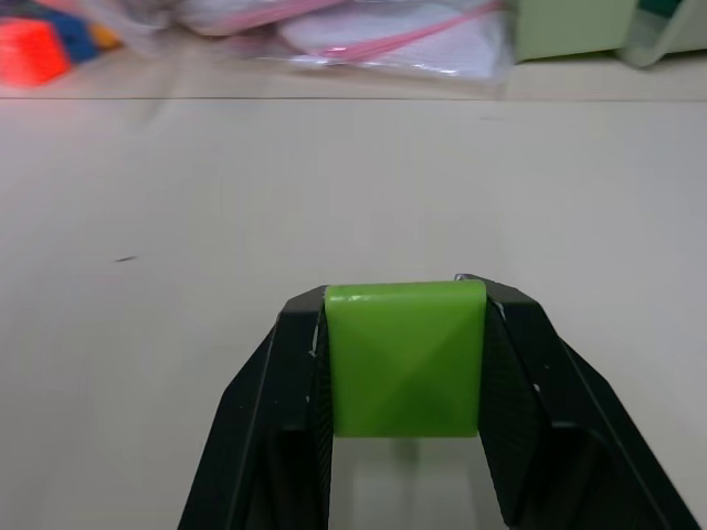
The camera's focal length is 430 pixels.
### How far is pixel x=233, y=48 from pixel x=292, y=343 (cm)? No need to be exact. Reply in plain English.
I get 38 cm.

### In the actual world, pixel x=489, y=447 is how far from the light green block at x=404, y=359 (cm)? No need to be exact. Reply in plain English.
2 cm

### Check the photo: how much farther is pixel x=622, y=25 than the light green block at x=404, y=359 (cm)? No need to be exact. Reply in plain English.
Around 22 cm deeper.

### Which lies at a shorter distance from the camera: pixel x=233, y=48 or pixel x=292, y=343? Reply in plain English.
Pixel x=292, y=343.

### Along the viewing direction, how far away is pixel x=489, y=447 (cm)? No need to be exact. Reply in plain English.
Estimated at 7 cm.

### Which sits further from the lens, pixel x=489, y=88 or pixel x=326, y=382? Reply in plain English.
Pixel x=489, y=88, it's more distant.

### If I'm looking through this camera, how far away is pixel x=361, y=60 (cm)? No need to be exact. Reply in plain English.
About 31 cm from the camera.

